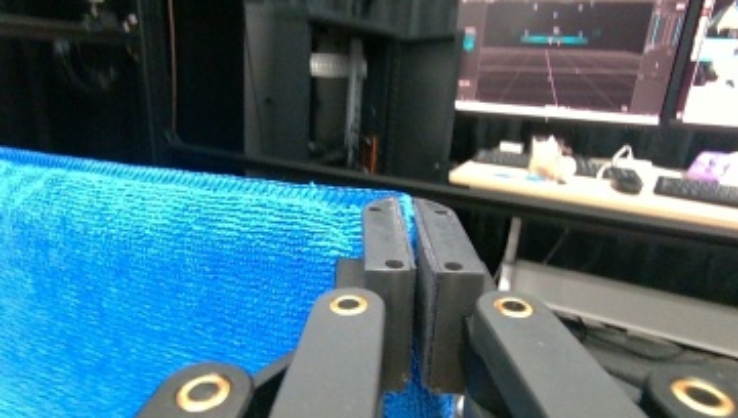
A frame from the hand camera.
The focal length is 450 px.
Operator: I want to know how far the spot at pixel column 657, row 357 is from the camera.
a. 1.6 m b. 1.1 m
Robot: a.
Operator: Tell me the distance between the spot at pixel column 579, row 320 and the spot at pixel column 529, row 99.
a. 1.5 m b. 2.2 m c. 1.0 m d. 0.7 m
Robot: c.
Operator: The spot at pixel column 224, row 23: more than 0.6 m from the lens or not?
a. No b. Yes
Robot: b.
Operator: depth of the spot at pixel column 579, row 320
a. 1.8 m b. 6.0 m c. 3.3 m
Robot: a.
